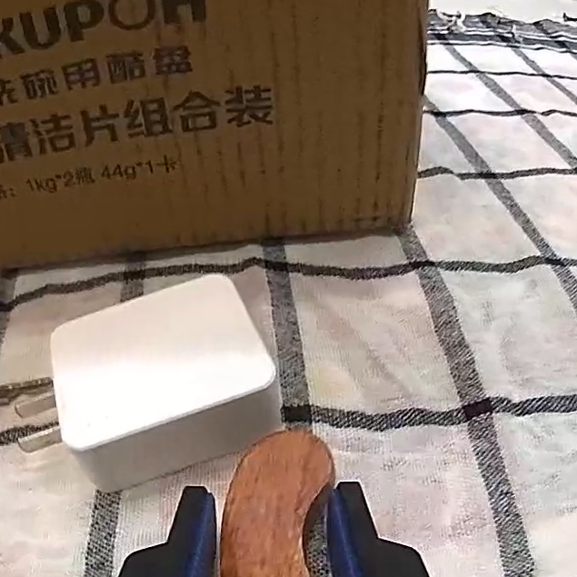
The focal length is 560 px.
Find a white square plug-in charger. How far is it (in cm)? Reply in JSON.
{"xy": [167, 383], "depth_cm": 13.3}
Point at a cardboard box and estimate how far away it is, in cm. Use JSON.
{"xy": [132, 22], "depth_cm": 12.9}
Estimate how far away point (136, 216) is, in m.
0.182
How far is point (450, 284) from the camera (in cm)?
17.9
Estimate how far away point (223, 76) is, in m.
0.145
